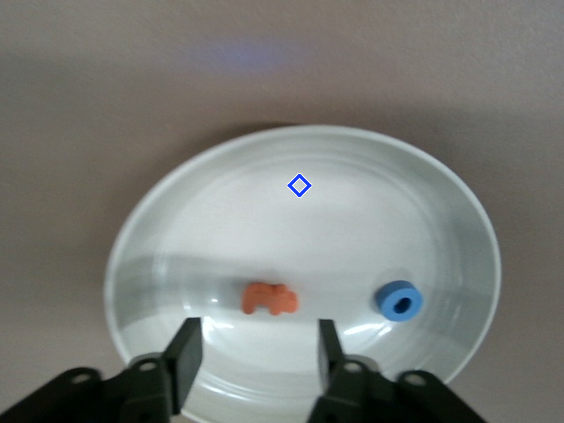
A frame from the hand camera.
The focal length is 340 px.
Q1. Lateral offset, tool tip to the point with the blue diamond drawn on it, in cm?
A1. Roughly 1.8 cm right.

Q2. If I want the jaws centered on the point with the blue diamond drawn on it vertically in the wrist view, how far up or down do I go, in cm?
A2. You need 7.2 cm up.

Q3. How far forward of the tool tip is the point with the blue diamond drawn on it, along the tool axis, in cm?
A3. The point with the blue diamond drawn on it is 0.9 cm ahead.

